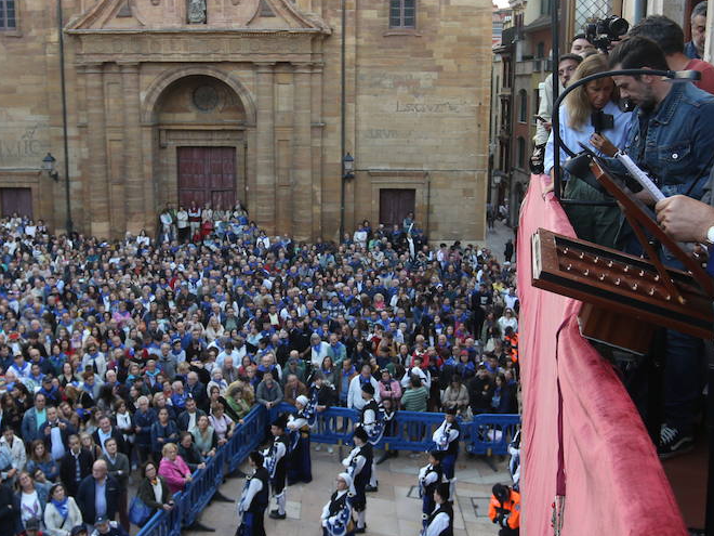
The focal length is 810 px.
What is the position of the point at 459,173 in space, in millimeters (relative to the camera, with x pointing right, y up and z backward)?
(3151, 2963, -25319)

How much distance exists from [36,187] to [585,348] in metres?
26.1

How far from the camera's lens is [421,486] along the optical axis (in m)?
11.2

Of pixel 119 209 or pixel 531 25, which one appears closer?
pixel 119 209

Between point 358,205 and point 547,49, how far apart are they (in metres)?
10.5

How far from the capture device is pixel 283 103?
80.9 feet

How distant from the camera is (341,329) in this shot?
16.1 m

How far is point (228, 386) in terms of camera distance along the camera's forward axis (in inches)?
538

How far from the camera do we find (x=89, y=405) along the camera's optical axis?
12.4m

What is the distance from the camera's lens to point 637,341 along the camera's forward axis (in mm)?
2131

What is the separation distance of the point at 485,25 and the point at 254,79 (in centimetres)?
726

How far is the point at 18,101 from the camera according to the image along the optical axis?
2537cm

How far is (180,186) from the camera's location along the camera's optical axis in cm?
2615

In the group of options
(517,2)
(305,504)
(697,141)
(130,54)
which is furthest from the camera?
(517,2)

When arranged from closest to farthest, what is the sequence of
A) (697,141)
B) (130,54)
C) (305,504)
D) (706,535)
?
(706,535) < (697,141) < (305,504) < (130,54)

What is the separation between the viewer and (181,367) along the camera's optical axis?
45.0 ft

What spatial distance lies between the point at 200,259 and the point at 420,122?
27.5 feet

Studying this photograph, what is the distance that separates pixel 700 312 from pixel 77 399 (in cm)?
1162

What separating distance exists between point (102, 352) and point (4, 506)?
5.36m

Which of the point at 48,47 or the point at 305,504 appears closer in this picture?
the point at 305,504

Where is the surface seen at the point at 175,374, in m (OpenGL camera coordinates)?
(-3.08, -1.77, -13.69)

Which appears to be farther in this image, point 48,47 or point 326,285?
point 48,47

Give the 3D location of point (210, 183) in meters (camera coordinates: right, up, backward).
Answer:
(-4.80, 2.77, -26.11)
